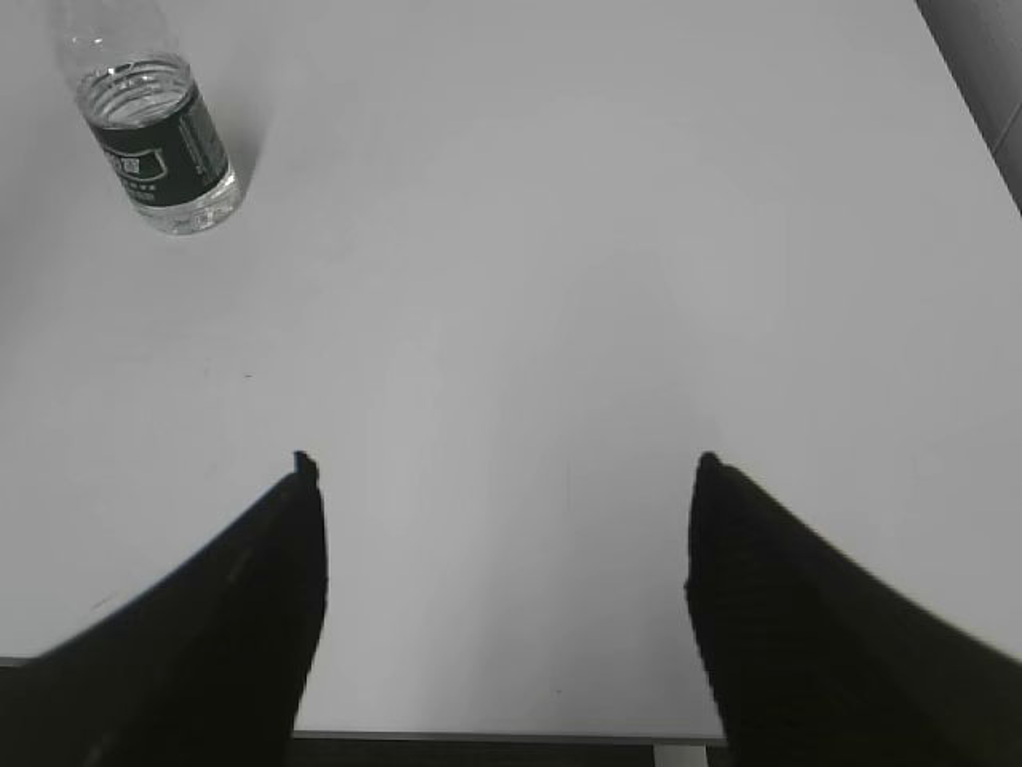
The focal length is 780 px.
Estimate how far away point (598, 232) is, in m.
0.46
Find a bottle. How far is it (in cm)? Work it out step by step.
Position in the image: (130, 79)
Endpoints: (93, 130), (194, 82)
Span in the image = √((194 − 93)² + (130 − 82)²) = 112 px
Actual span ≈ 5.5 cm
Distance from the camera = focal length × actual span / span in the image = 780 × 5.5 / 112 = 38.3 cm
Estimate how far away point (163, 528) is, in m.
0.35
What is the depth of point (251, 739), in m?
0.09
